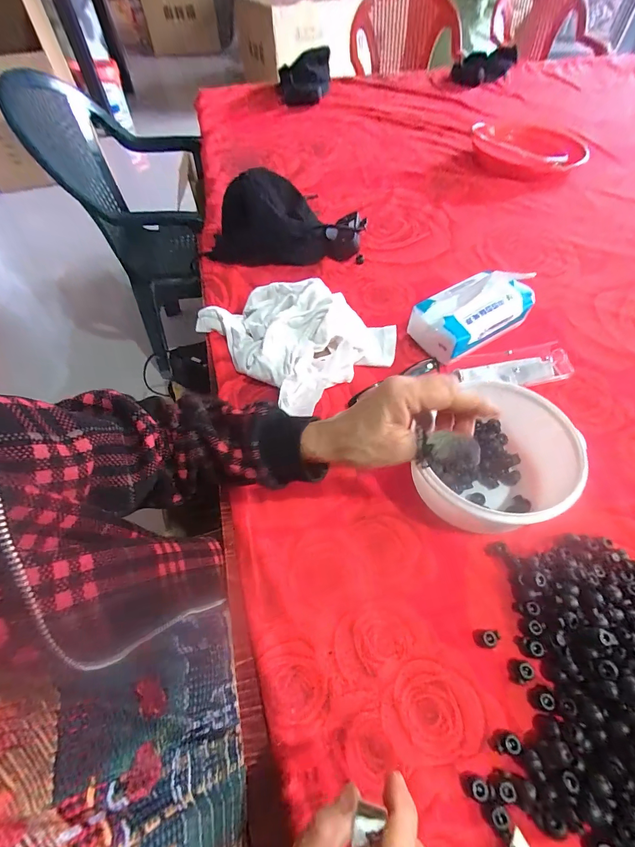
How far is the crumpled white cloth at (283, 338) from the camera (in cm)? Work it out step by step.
Edge pixels: (196, 321), (394, 356)
True span ≈ 29.5 cm
Apparent span = √((394 - 196)² + (356 - 321)²) = 201 px
Focal length ≈ 350 px
Distance = focal length × true span / apparent span = 350 × 29.5 / 201 = 51.4 cm
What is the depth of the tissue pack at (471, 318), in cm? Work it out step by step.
Edge pixels: (410, 337), (536, 274)
True span ≈ 20.2 cm
Apparent span = √((536 - 410)² + (337 - 274)²) = 141 px
Distance = focal length × true span / apparent span = 350 × 20.2 / 141 = 50.1 cm
